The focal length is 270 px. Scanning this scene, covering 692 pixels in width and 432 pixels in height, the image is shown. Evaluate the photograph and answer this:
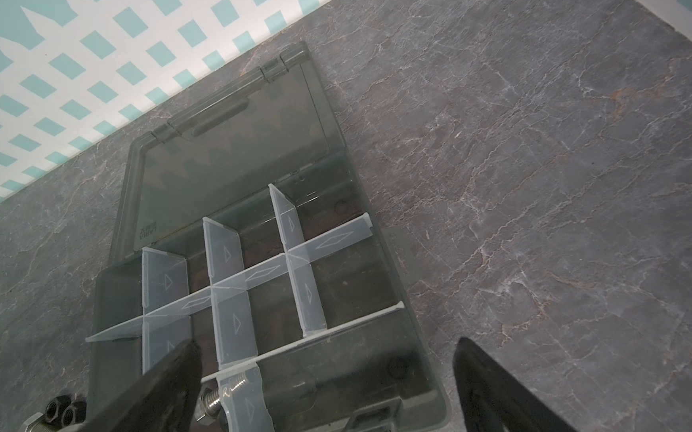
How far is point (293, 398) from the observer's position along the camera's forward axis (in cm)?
23.3

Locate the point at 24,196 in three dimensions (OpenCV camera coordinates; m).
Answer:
(-0.582, -0.032, 0.439)

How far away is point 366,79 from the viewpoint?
31.7 centimetres

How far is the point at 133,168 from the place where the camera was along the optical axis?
36.7 centimetres

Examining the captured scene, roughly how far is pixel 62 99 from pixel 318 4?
0.437 meters

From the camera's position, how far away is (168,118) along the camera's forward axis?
396 millimetres

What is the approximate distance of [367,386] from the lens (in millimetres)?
222

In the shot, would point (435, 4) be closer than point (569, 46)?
No

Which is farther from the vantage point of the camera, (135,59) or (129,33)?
(135,59)

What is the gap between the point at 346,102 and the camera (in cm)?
31.6

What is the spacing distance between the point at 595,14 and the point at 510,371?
31.9 centimetres

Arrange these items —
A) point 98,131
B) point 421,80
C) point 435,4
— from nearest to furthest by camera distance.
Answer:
point 421,80, point 435,4, point 98,131

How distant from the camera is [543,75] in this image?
10.41 inches

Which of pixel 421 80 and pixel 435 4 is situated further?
pixel 435 4

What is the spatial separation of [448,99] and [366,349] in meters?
0.243

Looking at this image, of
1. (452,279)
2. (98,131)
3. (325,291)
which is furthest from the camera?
(98,131)

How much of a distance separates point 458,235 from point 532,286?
0.061 meters

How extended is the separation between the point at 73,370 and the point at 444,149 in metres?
0.486

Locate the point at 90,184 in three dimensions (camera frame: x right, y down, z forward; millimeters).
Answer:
(-411, -47, 399)

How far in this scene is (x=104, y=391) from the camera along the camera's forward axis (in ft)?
0.787

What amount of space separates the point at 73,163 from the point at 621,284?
72.0 cm

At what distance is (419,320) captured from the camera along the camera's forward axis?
0.228 m

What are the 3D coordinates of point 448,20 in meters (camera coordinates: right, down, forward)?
(0.118, -0.214, 0.313)
